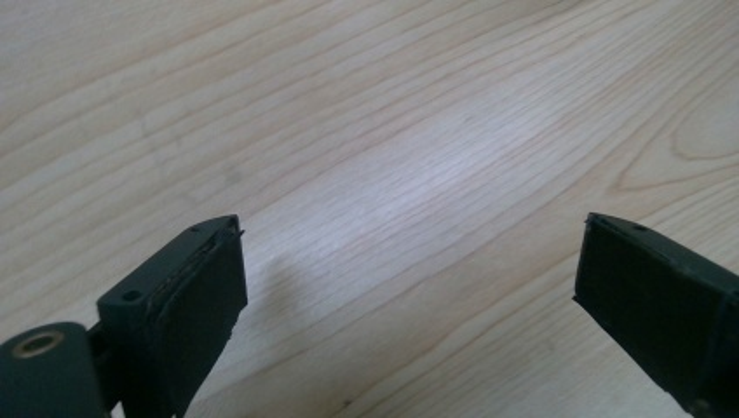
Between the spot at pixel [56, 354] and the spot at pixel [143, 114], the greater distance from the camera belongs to the spot at pixel [143, 114].
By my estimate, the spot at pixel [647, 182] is 13.5 centimeters from the camera.
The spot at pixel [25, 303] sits 11.6 centimeters from the camera.
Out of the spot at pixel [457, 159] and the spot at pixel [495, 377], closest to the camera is the spot at pixel [495, 377].
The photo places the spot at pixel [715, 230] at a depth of 13.0 centimeters.
